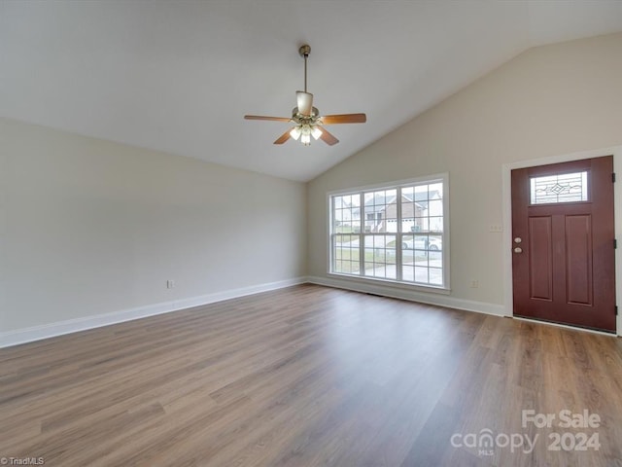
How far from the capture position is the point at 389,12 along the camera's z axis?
8.25 ft

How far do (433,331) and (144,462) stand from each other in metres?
2.98

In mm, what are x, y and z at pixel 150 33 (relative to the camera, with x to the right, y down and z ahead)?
(-1459, -1811, 2295)

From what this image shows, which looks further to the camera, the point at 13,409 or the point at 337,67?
the point at 337,67

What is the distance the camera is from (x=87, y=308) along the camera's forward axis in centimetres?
333

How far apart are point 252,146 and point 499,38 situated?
3.63 metres

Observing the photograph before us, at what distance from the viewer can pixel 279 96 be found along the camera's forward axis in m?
3.34

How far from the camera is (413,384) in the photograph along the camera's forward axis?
2.04m

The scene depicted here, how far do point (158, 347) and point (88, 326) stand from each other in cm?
136

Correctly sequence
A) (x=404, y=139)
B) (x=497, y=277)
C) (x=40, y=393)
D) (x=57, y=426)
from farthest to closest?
(x=404, y=139) > (x=497, y=277) > (x=40, y=393) > (x=57, y=426)

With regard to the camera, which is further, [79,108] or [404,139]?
[404,139]

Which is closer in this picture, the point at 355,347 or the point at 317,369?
the point at 317,369

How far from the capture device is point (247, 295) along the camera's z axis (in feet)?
16.4

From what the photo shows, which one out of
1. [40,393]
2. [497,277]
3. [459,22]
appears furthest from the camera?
[497,277]

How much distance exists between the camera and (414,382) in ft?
6.77

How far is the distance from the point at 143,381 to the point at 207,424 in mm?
897

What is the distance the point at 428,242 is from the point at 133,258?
4.70 m

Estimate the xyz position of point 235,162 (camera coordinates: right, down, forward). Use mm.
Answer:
(-1416, -1325, 4758)

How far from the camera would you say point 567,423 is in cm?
161

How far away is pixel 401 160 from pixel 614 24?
2683mm

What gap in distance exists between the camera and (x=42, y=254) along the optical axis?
3.04m

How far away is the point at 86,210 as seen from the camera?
3.33 m

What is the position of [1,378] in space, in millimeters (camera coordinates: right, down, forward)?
(-2697, 1266, 2205)
